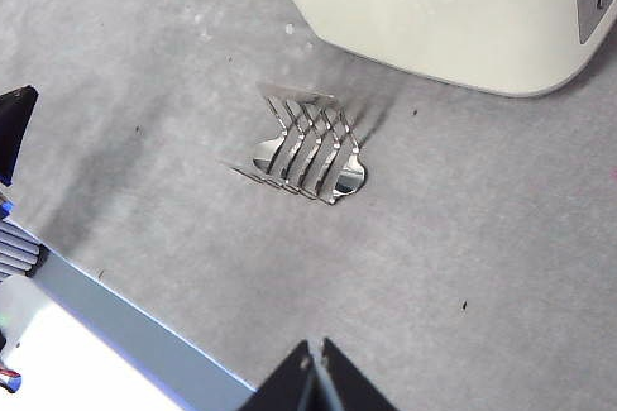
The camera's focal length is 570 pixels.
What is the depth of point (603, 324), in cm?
35.5
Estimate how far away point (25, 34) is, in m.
0.771
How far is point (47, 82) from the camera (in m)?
0.711
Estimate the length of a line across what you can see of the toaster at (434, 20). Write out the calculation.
Physical size ~ 23.3 cm
Edges: (305, 20), (615, 20)
Apparent size = 615 - 305 = 310 px
